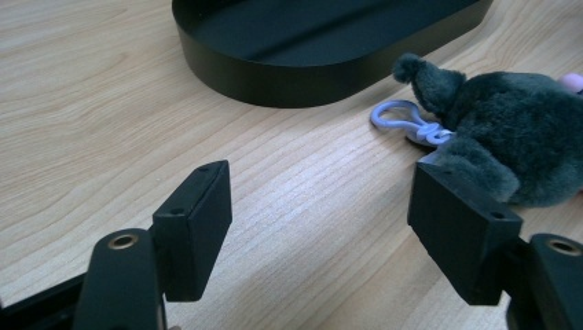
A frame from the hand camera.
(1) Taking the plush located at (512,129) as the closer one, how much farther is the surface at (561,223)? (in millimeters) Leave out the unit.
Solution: 22
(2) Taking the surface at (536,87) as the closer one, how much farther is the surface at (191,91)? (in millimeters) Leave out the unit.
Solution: 61
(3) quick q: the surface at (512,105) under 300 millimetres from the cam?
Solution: Yes
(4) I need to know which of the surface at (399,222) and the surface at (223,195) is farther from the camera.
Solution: surface at (399,222)
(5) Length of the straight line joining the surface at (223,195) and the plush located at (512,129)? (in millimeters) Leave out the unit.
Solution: 121
